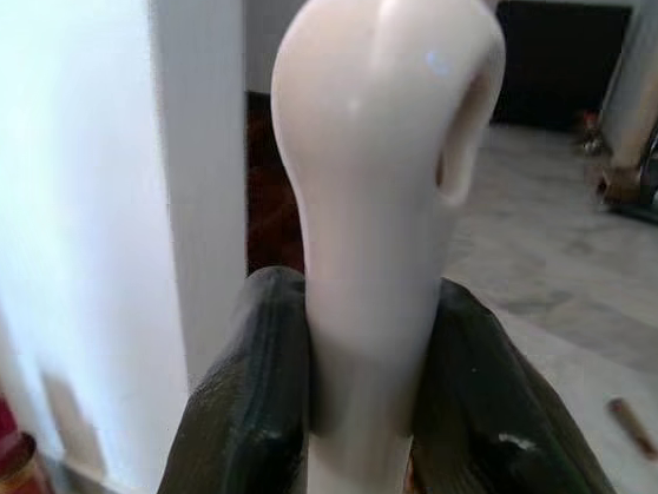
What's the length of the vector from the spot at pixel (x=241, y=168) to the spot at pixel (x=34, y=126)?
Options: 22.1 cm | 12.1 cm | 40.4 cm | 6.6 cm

22.1 cm

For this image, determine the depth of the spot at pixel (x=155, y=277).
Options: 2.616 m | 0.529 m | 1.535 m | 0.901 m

0.529 m

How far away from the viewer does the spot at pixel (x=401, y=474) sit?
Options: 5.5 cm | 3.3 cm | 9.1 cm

9.1 cm

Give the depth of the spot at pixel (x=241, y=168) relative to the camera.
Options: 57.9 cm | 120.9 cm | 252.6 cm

57.9 cm

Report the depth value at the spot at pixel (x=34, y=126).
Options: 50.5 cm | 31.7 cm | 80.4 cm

50.5 cm

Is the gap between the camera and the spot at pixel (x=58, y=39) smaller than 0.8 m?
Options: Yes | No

Yes

